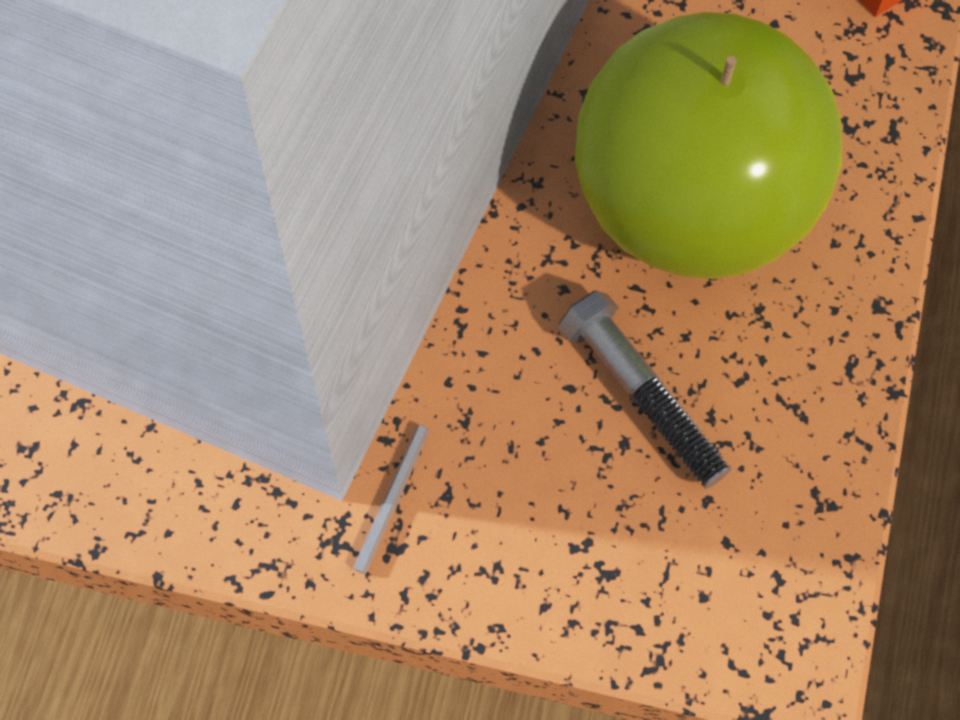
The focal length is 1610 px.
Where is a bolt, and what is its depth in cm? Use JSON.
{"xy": [642, 384], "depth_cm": 45.3}
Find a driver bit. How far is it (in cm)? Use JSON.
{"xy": [391, 500], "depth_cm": 44.8}
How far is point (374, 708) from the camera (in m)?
1.060
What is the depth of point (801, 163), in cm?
42.7
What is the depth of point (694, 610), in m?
0.440
